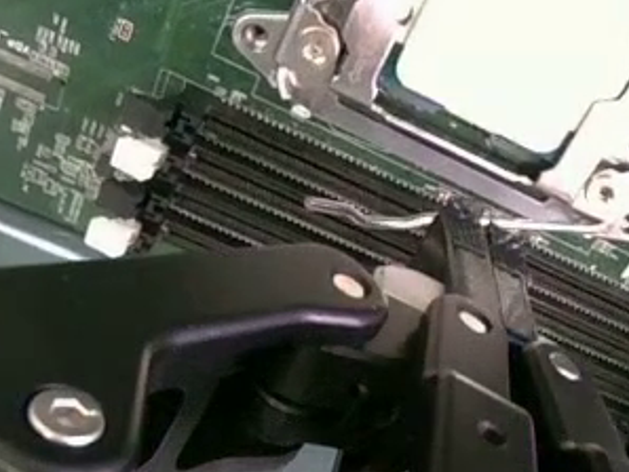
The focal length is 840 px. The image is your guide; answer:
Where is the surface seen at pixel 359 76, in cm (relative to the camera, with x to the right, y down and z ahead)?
(1.0, -3.2, 17.5)

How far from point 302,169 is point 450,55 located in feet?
0.139

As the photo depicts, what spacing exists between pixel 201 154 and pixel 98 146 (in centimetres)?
2.5

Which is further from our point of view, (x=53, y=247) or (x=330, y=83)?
(x=53, y=247)

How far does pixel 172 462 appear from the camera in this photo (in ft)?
0.322

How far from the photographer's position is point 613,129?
0.570 feet

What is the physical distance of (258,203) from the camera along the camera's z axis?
0.197 m

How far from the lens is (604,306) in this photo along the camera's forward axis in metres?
0.198

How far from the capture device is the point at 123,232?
7.41 inches

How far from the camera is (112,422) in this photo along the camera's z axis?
7.5 cm

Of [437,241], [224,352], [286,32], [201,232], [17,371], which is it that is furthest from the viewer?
[201,232]

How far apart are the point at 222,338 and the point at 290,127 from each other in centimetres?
10.1

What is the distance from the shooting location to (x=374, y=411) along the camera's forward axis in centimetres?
11.1

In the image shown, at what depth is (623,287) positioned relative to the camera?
198 mm

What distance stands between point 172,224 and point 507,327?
0.318ft

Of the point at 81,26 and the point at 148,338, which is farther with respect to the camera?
the point at 81,26

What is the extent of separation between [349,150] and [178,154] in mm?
37

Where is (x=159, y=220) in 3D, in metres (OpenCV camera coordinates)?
(-0.034, -0.003, 0.194)

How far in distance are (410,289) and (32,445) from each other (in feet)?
0.235

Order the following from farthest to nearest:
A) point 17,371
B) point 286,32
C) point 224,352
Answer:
point 286,32
point 224,352
point 17,371

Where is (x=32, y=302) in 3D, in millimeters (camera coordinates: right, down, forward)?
(-28, 7, 85)

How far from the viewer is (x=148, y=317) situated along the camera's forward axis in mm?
90

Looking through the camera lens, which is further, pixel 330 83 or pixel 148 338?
pixel 330 83
